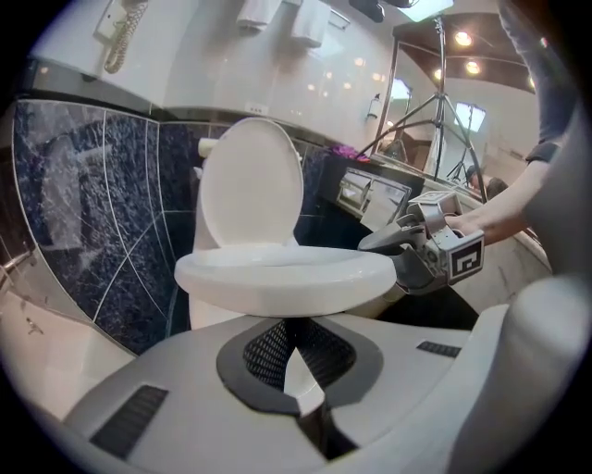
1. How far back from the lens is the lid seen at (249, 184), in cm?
43.8
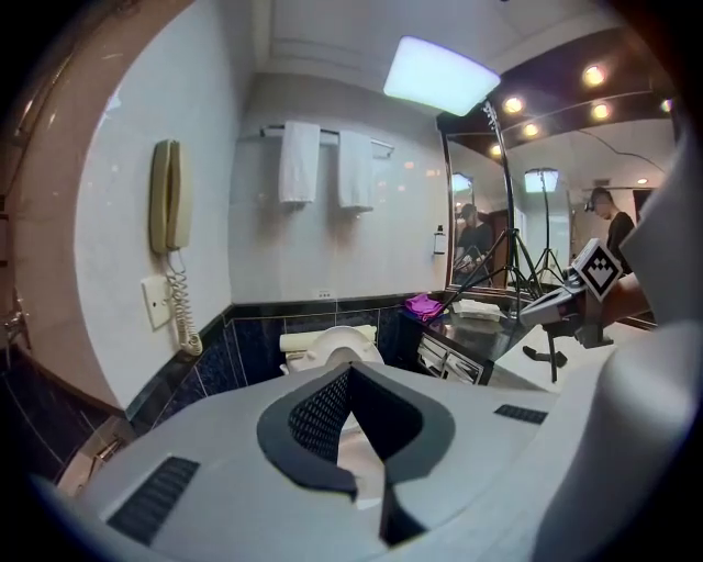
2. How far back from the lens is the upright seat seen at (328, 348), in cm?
54.8
